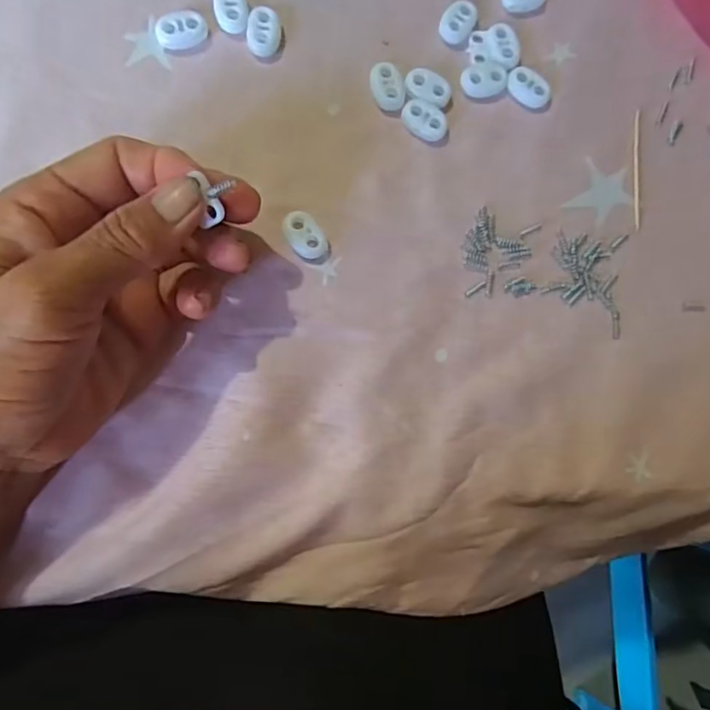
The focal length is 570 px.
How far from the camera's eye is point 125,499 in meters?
0.232

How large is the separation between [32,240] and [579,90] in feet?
0.818

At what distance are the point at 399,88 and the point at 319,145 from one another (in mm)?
46

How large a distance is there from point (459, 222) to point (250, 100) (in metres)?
0.110

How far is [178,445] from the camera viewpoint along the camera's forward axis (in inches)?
9.28

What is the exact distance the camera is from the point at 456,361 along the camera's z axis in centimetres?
25.3

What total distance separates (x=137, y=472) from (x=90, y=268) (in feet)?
0.315

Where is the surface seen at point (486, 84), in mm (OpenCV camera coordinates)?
(62, -128, 268)

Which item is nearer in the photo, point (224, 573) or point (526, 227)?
point (224, 573)

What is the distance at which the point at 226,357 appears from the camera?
0.243 m

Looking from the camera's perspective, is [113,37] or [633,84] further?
[633,84]

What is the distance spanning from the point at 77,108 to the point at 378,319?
16.0 cm

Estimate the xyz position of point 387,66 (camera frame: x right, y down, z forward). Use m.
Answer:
(0.015, -0.133, 0.262)

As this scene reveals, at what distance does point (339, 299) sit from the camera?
0.251 m

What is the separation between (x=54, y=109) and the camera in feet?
0.803

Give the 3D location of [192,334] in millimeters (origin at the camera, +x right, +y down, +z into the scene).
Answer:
(-70, -9, 243)

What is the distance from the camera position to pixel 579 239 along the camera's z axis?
0.877 ft

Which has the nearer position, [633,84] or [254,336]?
[254,336]

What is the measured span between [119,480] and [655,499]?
23.6 centimetres

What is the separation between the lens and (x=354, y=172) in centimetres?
26.0

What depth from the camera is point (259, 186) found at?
0.824 ft
